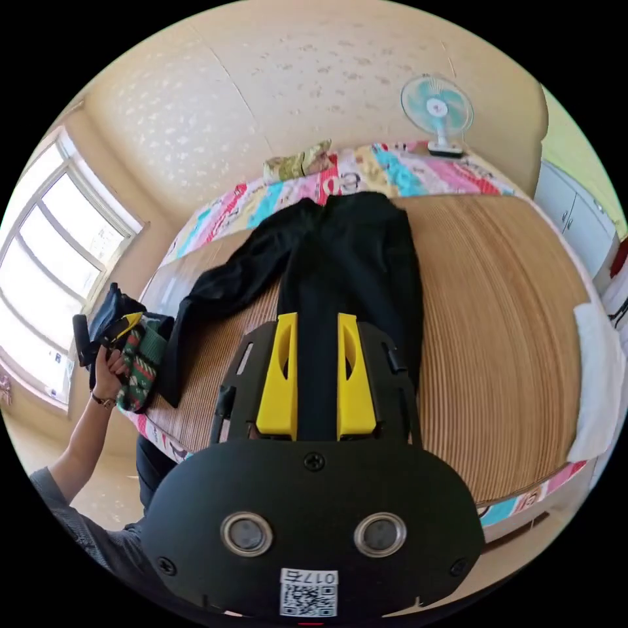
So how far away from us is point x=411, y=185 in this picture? around 20.7 inches
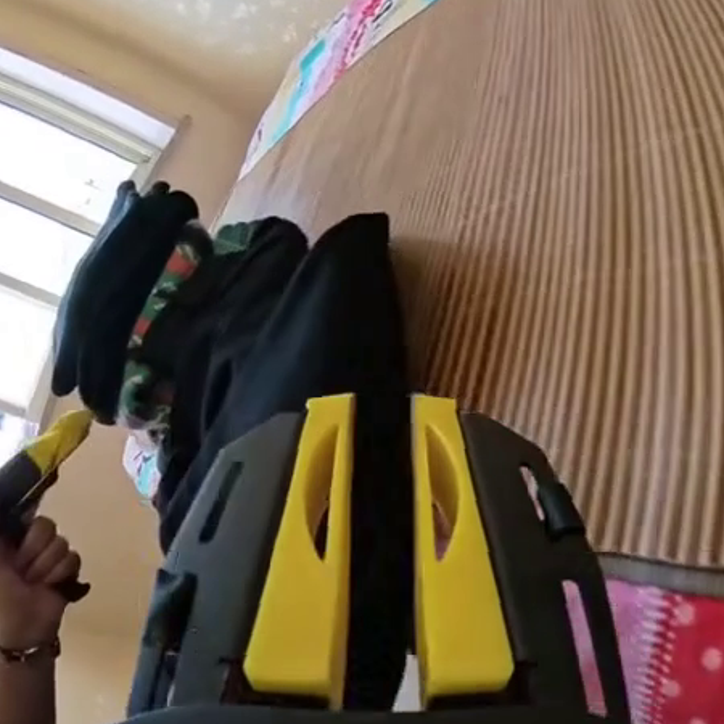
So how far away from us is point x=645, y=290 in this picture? around 7.9 inches
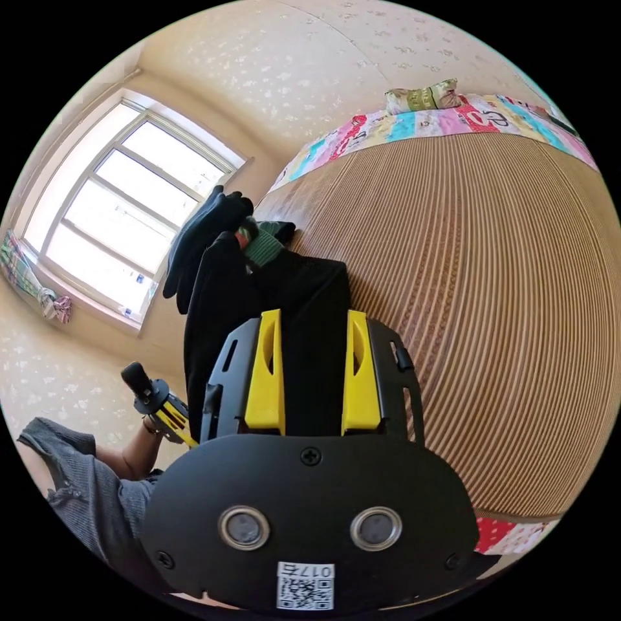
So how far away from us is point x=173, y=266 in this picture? around 15.0 inches
